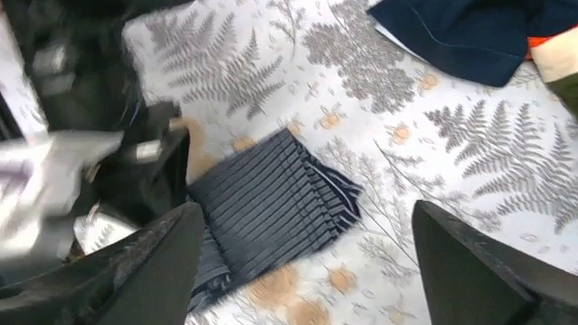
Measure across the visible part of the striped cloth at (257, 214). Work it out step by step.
Real size ≈ 9.7 cm
Edges: (230, 159), (283, 265)
Size in pixels = √((283 − 230)² + (265 − 159)²) = 119 px
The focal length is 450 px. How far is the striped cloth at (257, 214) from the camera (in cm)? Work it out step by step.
Distance = focal length × real size ÷ size in pixels = 450 × 9.7 ÷ 119 = 36.7 cm
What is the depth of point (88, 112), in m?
0.23
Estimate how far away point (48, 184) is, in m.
0.17
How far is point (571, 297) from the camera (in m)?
0.07
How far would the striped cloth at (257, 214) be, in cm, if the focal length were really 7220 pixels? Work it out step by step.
Distance = focal length × real size ÷ size in pixels = 7220 × 9.7 ÷ 119 = 588.5 cm
